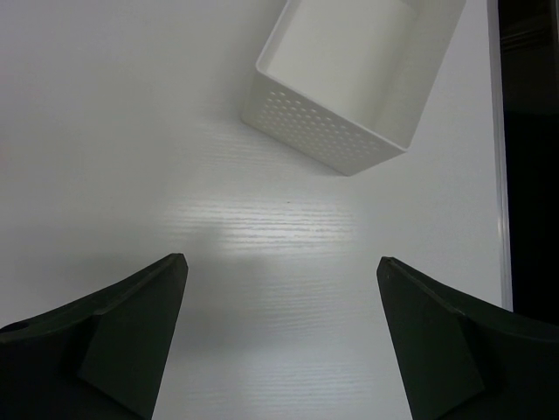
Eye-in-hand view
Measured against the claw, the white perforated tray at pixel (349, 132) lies right.
